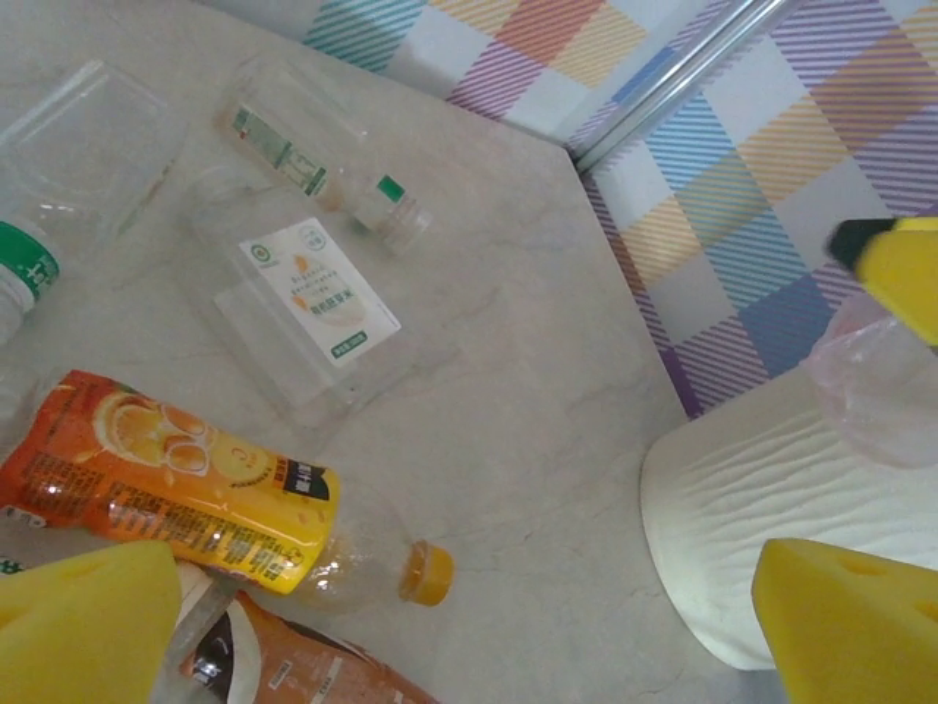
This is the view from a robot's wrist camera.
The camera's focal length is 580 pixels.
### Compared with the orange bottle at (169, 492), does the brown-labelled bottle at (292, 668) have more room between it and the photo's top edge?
yes

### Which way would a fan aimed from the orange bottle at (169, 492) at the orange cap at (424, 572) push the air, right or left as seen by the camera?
right

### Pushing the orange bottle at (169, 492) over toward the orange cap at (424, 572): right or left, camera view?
right

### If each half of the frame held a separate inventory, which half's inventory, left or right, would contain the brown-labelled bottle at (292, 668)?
left

